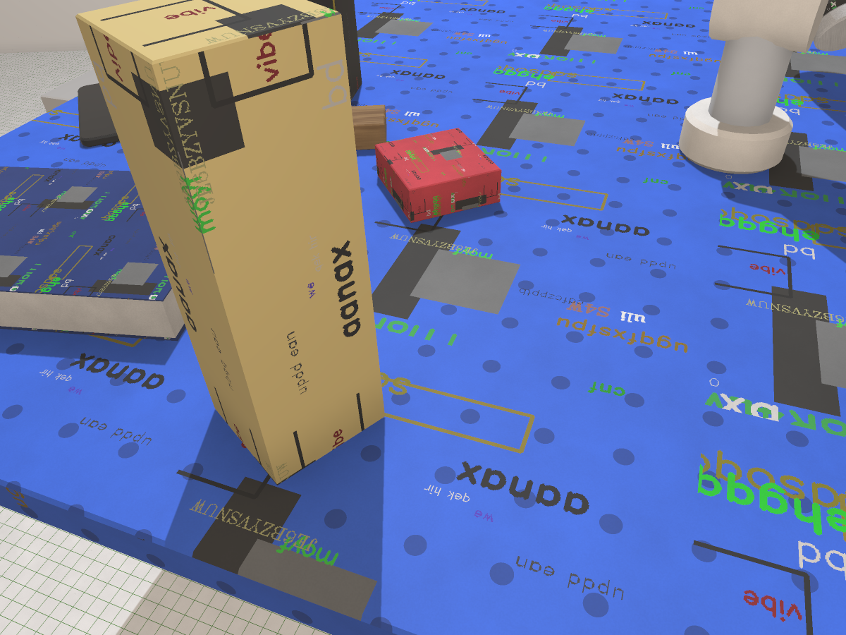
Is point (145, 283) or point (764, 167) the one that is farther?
point (764, 167)

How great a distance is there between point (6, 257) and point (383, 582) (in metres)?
0.329

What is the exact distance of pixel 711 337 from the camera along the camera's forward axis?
397 millimetres

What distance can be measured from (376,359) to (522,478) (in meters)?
0.092

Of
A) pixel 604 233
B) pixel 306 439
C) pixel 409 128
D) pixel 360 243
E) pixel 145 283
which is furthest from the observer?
pixel 409 128

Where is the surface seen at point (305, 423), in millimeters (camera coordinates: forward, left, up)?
(317, 56, -51)

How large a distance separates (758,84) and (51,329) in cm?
53.7

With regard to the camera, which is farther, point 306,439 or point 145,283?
point 145,283

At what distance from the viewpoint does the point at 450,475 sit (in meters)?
0.328

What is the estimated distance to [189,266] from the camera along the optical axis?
0.266 m

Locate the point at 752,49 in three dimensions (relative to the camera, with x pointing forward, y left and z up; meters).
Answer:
(0.497, -0.247, 0.201)

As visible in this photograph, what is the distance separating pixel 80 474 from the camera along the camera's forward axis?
337mm

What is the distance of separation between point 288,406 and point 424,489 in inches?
3.08

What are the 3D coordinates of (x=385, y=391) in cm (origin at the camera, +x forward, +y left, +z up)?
(37.3, 2.1, -4.2)

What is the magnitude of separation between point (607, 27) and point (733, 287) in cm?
53.3

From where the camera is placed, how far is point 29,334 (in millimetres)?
422

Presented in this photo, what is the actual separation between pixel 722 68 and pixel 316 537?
47.0 cm

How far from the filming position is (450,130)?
559mm

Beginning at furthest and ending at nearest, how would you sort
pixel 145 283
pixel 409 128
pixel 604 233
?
pixel 409 128
pixel 604 233
pixel 145 283

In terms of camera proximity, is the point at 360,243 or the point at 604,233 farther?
the point at 604,233

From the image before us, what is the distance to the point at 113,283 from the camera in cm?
40.5

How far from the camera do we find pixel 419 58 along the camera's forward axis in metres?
0.776

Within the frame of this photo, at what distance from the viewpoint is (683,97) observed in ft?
2.182
